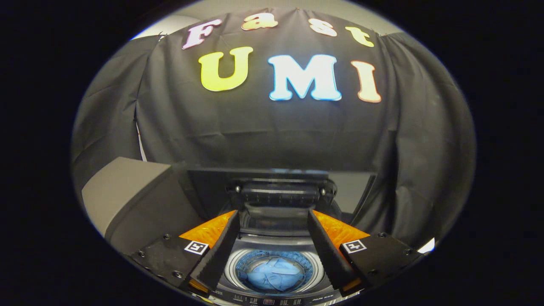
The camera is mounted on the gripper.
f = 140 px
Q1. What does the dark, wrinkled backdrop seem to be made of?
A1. It seems to be made of fabric.

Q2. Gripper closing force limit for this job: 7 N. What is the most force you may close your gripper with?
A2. You set my closing force limit at 7 N.

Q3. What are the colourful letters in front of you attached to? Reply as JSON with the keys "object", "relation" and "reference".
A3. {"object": "colourful letters", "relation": "on", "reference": "black backdrop"}

Q4. which is deeper the black cloth wall near (x=272, y=136) or the spot near (x=280, y=193)
A4. The black cloth wall.

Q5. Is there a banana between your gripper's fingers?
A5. No, there isn't.

